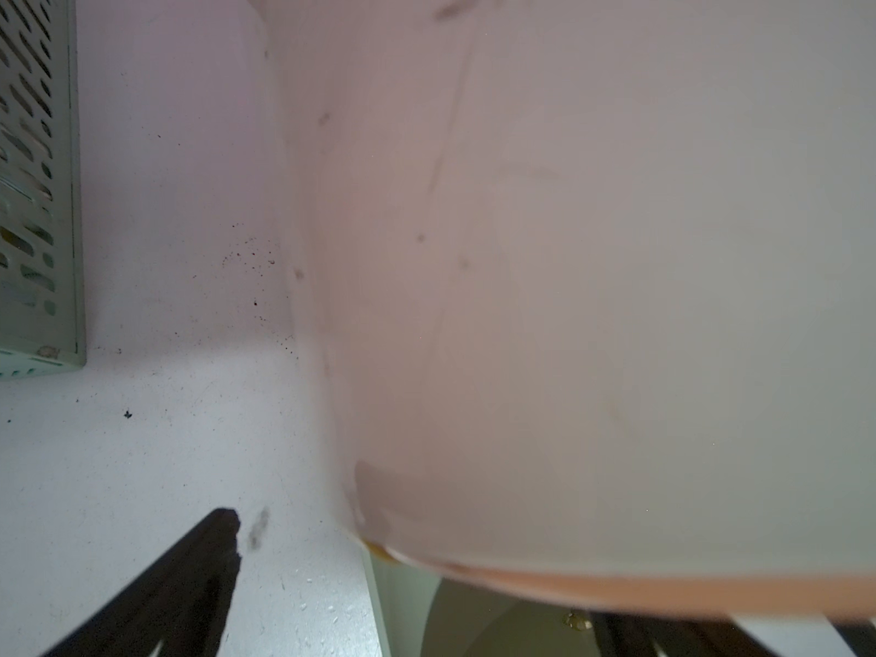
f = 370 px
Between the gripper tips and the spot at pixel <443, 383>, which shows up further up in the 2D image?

the spot at pixel <443, 383>

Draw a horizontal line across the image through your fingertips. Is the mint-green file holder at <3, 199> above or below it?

above

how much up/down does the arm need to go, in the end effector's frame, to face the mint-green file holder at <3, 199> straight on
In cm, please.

up: 6.0

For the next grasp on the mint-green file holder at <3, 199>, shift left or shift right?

left

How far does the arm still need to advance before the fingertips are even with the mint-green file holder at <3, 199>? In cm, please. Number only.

10.8

